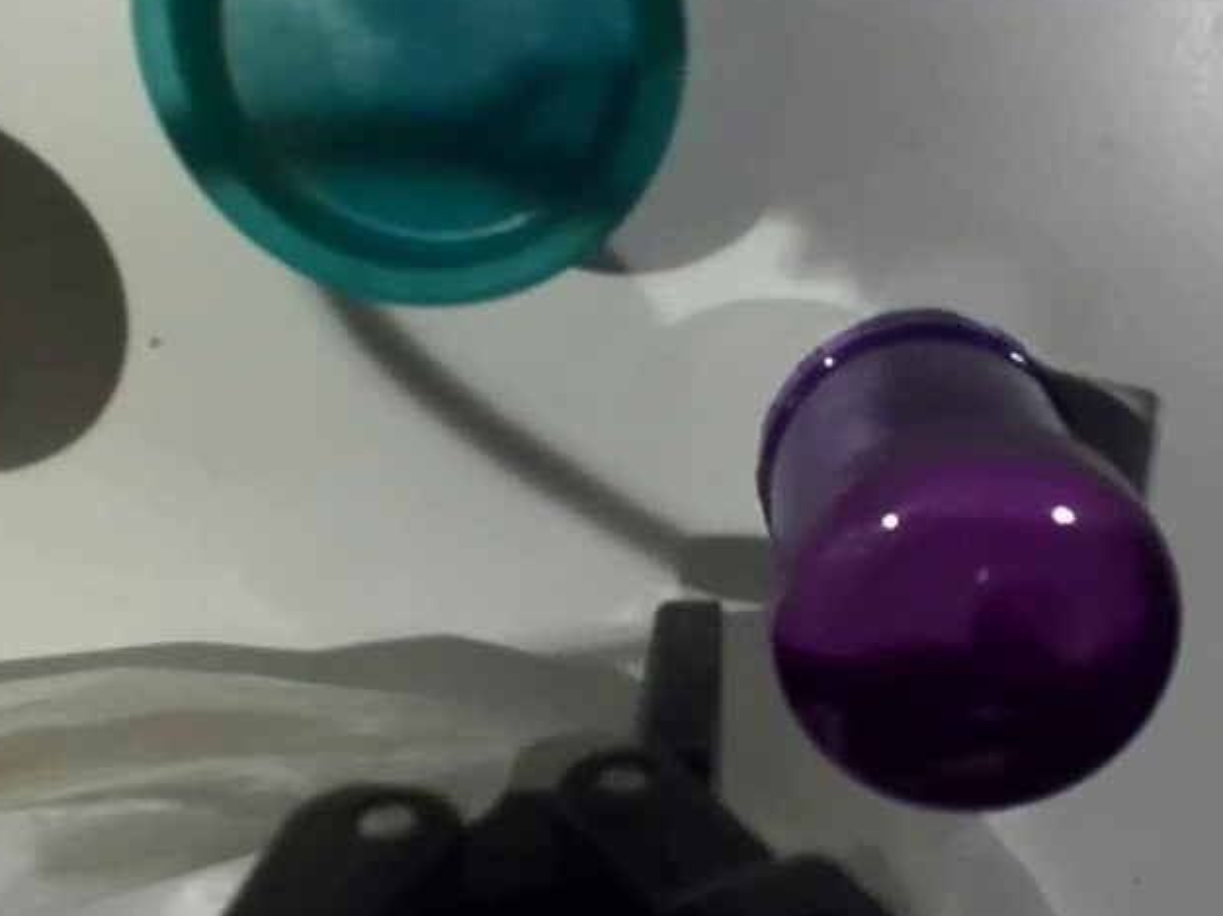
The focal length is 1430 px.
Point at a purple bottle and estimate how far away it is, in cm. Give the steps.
Location: (971, 610)
Edges: (776, 572), (1167, 546)
Size in pixels = sqrt((1167 - 776)^2 + (572 - 546)^2) = 392 px
Actual size ≈ 4.1 cm
Depth = focal length * actual size / size in pixels = 1430 * 4.1 / 392 = 15.0 cm
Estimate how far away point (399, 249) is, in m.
0.138
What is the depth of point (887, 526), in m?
0.147
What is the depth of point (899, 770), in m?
0.157
